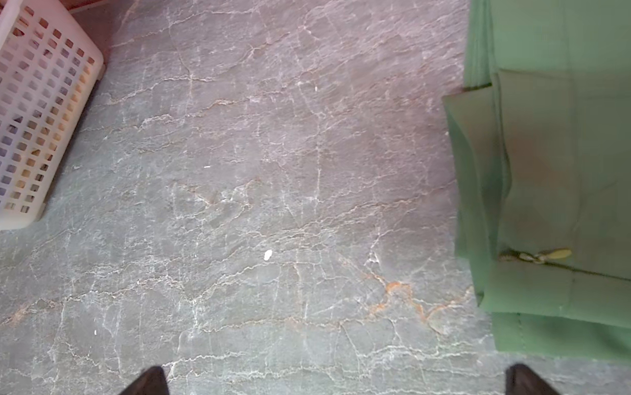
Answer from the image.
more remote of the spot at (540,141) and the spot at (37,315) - The spot at (37,315).
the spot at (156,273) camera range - 29.5 centimetres.
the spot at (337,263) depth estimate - 23.6 centimetres.
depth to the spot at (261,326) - 24.6 centimetres.
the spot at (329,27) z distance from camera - 29.5 centimetres.
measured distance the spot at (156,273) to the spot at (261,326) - 11.0 centimetres.
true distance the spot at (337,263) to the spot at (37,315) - 30.0 centimetres.
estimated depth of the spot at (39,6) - 32.2 centimetres.
